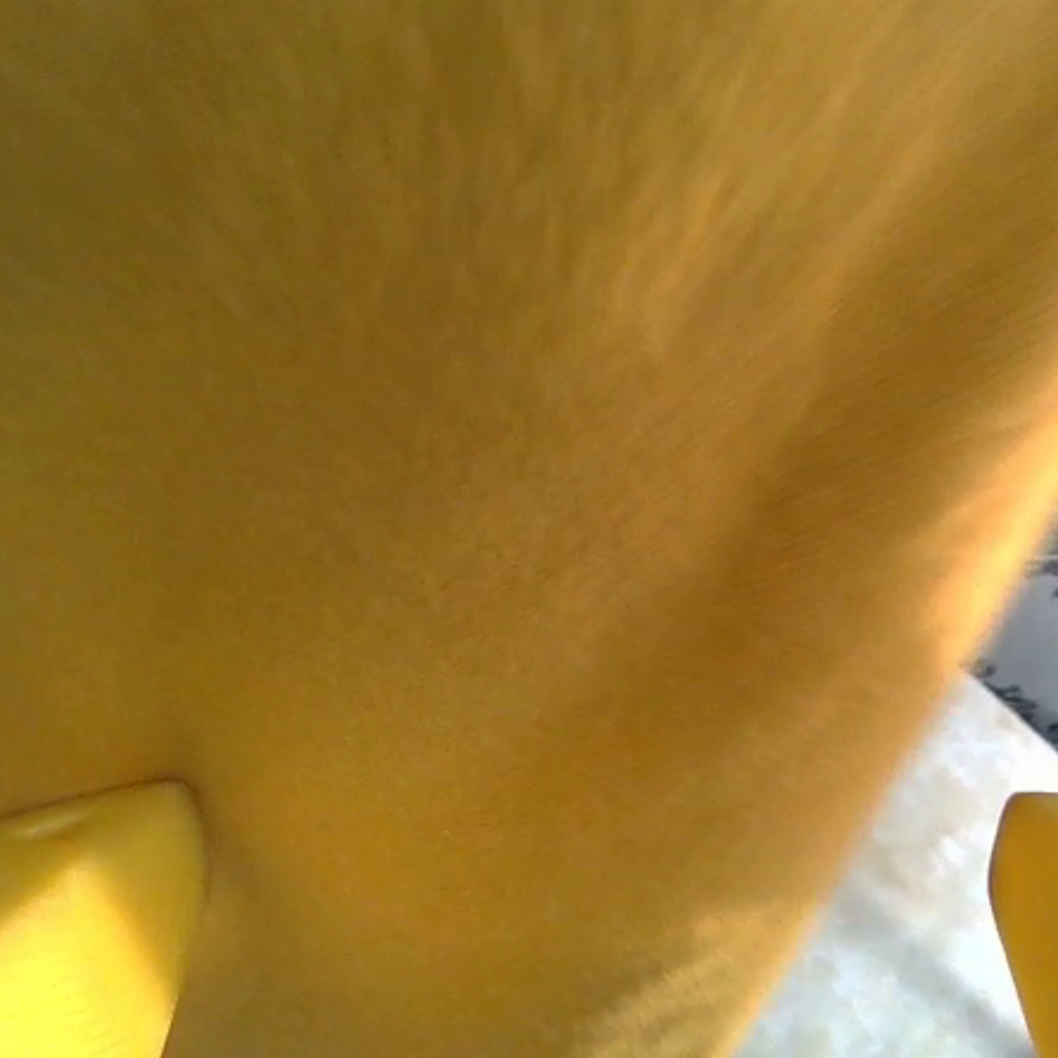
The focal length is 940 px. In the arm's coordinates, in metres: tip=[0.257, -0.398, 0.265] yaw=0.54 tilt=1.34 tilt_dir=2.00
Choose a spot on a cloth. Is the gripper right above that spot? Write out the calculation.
Cloth: pixel (598, 553)
Spot straight below the gripper: (591, 846)
Error right in the picture ~ -0.011 m
Error up in the picture ~ 0.013 m
Picture right, in the arm's axes = (cos(yaw), sin(yaw)) = (cos(0.54), sin(0.54)) = (0.858, 0.514)
Picture up, in the arm's axes = (-sin(yaw), cos(yaw)) = (-0.514, 0.858)
Move = error right * picture right + error up * picture up = -0.011 * (0.858, 0.514) + 0.013 * (-0.514, 0.858) = (-0.016, 0.005) m
Goal = tip + move = (0.257, -0.398) + (-0.016, 0.005) = (0.241, -0.393) m
Length of the move = sqrt((-0.016)**2 + 0.005**2) = 0.017 m
Lined up (within 0.02 m)? 0.017 < 0.02, so yes
